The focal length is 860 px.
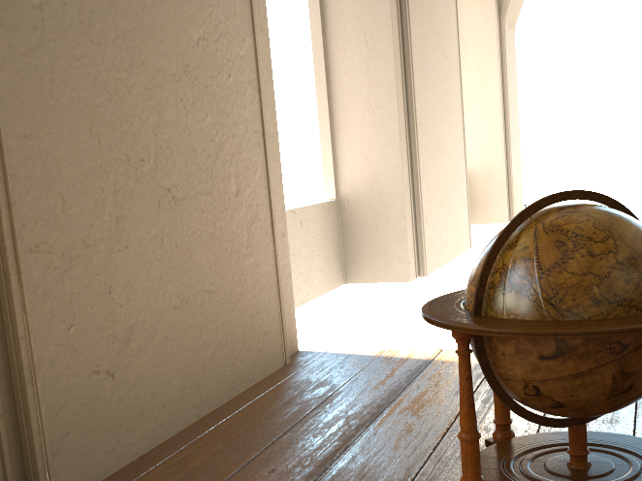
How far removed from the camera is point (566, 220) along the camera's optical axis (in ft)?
11.2

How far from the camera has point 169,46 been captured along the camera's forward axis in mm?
5689

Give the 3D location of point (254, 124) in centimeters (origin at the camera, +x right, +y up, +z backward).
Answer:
(-52, 91, -683)

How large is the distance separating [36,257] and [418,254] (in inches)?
304

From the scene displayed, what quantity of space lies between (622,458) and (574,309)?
0.97m

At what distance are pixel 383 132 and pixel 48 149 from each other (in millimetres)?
7040

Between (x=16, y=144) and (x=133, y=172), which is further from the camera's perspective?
(x=133, y=172)

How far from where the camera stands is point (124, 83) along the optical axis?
17.0 ft

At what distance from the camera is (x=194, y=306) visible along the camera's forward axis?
5.80 meters

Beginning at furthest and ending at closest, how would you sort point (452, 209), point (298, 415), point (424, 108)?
point (452, 209)
point (424, 108)
point (298, 415)

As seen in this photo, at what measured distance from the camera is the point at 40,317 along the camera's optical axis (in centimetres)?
434

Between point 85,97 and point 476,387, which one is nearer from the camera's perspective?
point 85,97

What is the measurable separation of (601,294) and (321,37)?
335 inches

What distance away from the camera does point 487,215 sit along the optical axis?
18635mm

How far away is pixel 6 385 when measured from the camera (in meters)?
4.21

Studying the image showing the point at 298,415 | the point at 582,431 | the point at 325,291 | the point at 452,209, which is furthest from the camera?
the point at 452,209

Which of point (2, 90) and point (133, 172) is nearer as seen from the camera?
point (2, 90)

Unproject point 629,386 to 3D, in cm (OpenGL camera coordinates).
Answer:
(120, -57, -332)

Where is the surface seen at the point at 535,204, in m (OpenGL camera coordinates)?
(0.88, 0.15, -3.54)

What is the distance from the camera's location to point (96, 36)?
4.95 metres

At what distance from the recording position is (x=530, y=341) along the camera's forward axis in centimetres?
331

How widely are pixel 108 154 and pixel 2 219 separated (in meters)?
0.98

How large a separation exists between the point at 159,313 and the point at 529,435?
2.43m
